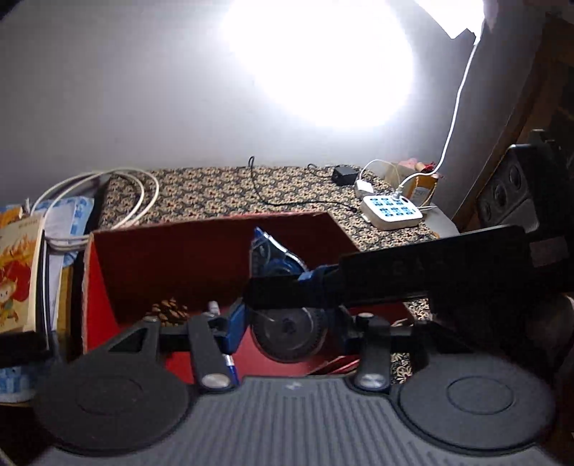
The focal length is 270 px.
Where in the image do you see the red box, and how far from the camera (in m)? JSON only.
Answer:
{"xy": [201, 258], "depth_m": 0.291}

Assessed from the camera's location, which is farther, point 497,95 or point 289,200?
point 497,95

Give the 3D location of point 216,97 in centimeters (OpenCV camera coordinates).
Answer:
(-16.9, -30.1, 49.6)

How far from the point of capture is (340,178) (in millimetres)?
673

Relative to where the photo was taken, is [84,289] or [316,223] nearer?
[84,289]

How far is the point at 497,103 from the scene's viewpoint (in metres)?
0.901

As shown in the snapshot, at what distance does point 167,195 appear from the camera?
1.551 ft

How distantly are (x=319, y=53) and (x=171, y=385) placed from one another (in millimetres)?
666

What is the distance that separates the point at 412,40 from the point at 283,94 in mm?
433

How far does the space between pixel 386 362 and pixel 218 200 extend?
0.486 meters

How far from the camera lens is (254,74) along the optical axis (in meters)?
0.496

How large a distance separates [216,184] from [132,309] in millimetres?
339

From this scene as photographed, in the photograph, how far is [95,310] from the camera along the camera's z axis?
173 mm

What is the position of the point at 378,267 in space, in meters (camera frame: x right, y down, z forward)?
(0.031, 0.011, 0.099)

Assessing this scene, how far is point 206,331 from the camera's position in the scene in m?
0.086

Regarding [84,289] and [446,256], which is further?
[84,289]

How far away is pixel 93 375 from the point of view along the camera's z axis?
4.9 centimetres

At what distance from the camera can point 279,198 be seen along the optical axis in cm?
56.9
